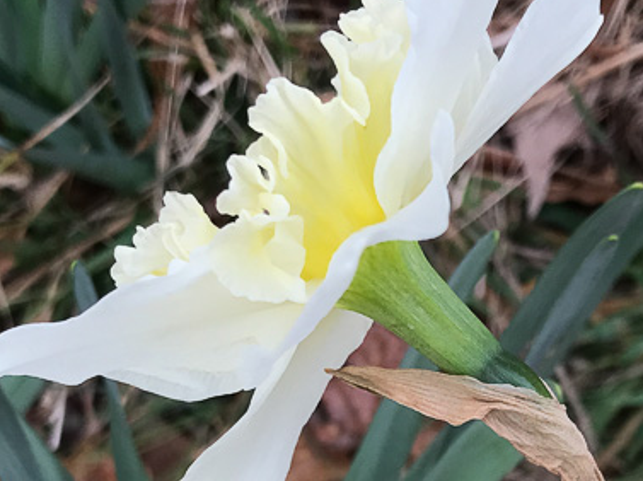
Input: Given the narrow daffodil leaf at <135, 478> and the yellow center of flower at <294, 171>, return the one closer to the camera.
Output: The yellow center of flower
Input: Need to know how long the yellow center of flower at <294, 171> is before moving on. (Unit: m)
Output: 0.054 m
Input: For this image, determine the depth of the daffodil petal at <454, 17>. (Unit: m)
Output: 0.168 m
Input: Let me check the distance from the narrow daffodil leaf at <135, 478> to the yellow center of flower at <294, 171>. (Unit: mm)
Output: 83 mm
